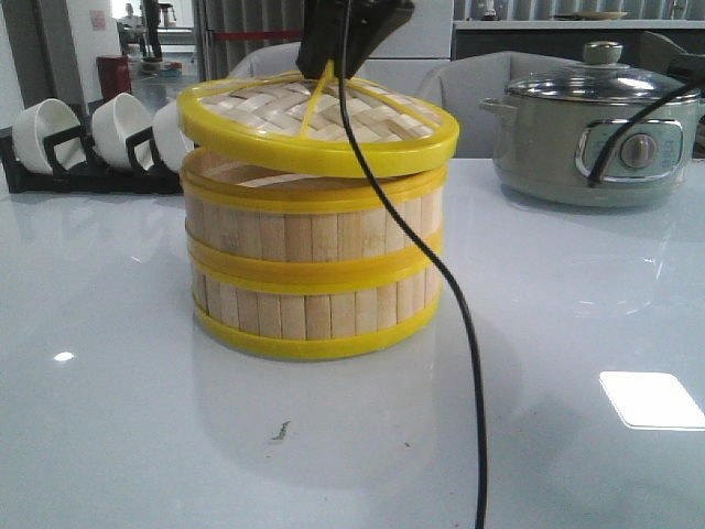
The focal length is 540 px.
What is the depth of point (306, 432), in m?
0.34
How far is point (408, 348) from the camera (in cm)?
42.1
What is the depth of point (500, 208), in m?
0.72
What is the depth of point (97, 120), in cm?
76.4
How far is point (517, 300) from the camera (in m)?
0.49
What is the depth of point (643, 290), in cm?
50.3
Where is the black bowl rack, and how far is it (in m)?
(73, 166), 0.846 m
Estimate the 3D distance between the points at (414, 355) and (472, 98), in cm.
81.0
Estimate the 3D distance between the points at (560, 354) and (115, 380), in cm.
32.9
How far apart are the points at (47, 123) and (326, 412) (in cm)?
72.0
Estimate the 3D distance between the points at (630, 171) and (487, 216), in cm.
17.0
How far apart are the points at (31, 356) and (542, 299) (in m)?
0.43
